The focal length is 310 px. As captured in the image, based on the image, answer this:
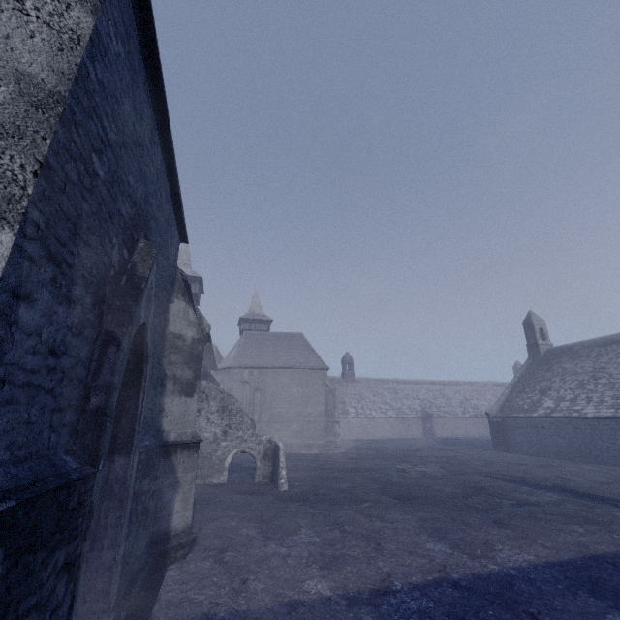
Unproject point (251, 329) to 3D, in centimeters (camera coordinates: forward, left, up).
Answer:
(4109, 777, -263)

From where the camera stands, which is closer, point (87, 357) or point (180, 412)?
point (87, 357)

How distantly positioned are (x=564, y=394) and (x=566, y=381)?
163cm

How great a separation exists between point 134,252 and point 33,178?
4205mm

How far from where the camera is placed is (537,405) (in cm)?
2489

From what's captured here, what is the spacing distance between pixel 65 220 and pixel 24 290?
770mm

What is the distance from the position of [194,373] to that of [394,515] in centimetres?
745

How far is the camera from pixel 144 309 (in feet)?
14.6

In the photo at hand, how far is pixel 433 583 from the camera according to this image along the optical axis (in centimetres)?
565

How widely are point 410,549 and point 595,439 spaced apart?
832 inches

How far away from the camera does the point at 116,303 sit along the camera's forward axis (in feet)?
12.8

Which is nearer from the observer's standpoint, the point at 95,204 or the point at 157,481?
the point at 95,204

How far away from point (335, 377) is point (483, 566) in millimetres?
44860

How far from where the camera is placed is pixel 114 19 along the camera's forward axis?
10.7 ft

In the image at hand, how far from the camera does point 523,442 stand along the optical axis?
25000 mm

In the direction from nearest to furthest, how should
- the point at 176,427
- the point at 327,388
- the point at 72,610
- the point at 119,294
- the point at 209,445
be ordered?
1. the point at 72,610
2. the point at 119,294
3. the point at 176,427
4. the point at 209,445
5. the point at 327,388

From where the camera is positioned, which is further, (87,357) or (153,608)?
(153,608)

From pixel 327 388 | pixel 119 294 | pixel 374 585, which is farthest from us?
pixel 327 388

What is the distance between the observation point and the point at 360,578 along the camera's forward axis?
5824mm

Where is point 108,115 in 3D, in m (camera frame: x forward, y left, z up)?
(3.30, 2.15, 2.07)

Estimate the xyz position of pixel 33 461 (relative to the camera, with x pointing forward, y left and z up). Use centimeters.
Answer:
(246, 220, -120)

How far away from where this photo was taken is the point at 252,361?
107 ft

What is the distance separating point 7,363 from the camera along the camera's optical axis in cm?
209
